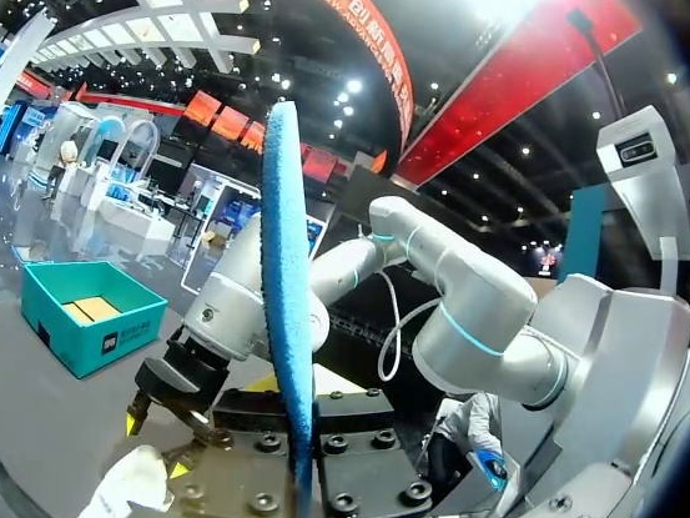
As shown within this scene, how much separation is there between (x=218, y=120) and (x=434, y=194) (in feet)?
20.23

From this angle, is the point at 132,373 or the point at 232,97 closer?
the point at 132,373

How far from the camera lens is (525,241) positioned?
630.4cm

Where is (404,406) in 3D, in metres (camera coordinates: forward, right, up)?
(2.458, 0.678, -1.550)

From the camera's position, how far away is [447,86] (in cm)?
384.3

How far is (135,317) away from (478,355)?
28.03 inches

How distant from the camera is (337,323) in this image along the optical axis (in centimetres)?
237.8

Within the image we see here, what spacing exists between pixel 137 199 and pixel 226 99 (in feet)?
12.12

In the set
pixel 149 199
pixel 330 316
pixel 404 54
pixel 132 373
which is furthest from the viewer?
pixel 149 199

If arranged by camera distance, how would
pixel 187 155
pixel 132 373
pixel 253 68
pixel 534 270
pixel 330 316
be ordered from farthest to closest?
pixel 534 270 > pixel 187 155 > pixel 253 68 > pixel 330 316 > pixel 132 373

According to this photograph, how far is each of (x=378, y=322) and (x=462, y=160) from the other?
486.8 cm

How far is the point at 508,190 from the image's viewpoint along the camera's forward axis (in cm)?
548.9

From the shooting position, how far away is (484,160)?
508.8 cm

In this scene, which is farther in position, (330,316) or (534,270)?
(534,270)

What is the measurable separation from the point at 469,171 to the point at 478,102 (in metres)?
2.59

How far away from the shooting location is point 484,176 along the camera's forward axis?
5.54m

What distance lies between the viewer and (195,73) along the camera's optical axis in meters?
4.62

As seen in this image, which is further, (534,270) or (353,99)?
(534,270)

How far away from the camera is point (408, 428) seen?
6.942 feet

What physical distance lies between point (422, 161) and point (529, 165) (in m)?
2.53

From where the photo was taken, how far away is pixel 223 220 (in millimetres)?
5749

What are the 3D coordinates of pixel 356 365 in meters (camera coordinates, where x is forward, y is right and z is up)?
(2.362, 0.122, -0.999)

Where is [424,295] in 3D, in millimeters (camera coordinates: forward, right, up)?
(2462, 777, -341)
